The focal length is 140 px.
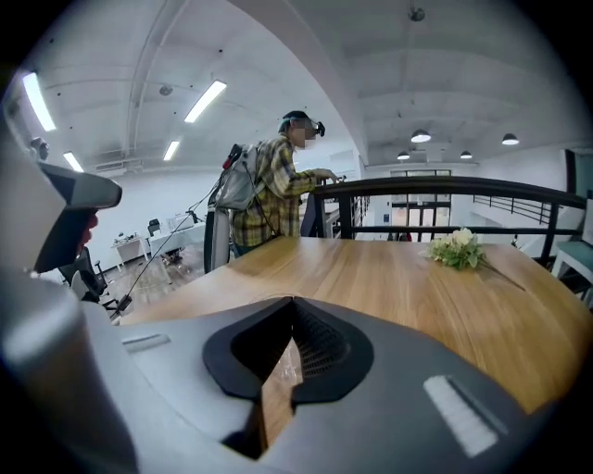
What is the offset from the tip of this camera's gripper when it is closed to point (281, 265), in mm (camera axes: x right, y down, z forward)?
(-47, 63, 370)

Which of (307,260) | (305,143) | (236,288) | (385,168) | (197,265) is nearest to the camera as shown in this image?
(236,288)

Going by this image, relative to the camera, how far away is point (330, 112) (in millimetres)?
3676

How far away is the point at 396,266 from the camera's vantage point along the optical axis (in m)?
0.350

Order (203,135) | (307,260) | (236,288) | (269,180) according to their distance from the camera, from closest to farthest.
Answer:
(236,288) < (307,260) < (269,180) < (203,135)

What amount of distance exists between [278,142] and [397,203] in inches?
282.96

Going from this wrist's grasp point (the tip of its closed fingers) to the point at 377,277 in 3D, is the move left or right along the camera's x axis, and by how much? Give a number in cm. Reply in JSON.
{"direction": "right", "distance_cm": 21.6}

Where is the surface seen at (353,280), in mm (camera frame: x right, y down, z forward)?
(145, 126, 332)

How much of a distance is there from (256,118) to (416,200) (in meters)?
7.583

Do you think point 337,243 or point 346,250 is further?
point 337,243

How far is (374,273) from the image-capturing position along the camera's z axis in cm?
34.2

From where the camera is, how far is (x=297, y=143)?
0.808 metres

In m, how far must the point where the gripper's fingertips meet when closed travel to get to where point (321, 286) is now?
0.251

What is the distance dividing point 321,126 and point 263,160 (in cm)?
48.9

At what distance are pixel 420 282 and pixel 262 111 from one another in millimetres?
4898

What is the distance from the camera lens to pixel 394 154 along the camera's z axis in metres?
4.967

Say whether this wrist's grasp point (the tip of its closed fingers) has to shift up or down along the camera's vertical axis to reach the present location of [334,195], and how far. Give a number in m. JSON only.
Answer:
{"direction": "up", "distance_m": 0.237}

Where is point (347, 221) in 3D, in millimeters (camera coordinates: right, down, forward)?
(263, -52, 694)

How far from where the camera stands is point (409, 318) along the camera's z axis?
0.614 feet

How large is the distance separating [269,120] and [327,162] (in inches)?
98.49

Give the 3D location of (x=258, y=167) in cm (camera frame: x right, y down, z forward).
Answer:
(-20.1, -34.5, 69.2)

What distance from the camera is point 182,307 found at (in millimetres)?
283

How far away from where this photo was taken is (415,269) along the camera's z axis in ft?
1.014

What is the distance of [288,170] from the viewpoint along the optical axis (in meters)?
0.635

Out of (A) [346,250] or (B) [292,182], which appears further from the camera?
(B) [292,182]

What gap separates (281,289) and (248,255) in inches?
12.61

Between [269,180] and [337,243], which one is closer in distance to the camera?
[337,243]
